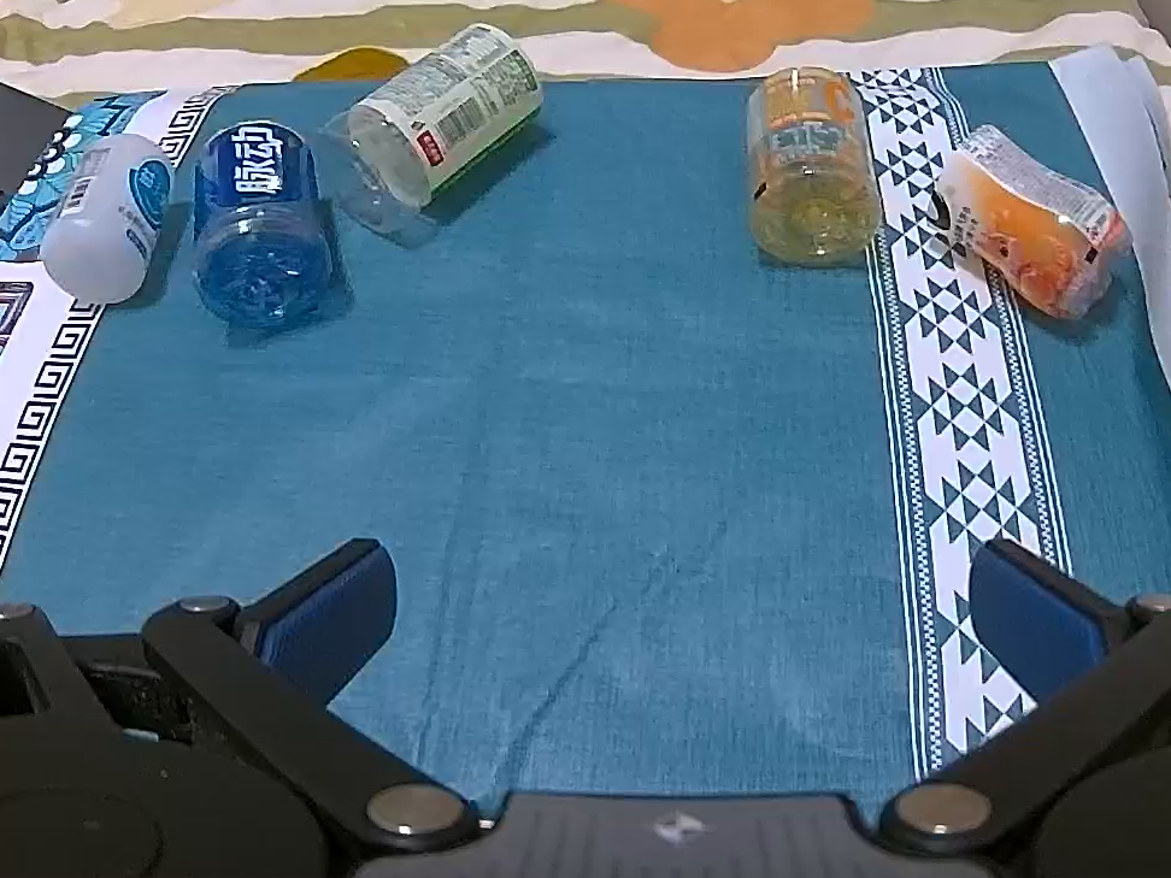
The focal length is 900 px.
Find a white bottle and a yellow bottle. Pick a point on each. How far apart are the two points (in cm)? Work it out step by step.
White bottle: at (96, 249), depth ≈ 38.0 cm
Yellow bottle: at (813, 190), depth ≈ 38.7 cm
Gap across the image ≈ 34.9 cm
Depth gap = 38.7 - 38.0 = 0.7 cm
Distance = √(gap across the image² + depth gap²) = √(34.9² + 0.7²) = 34.9 cm
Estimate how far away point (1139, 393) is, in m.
0.371
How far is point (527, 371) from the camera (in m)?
0.386
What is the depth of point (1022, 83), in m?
0.514
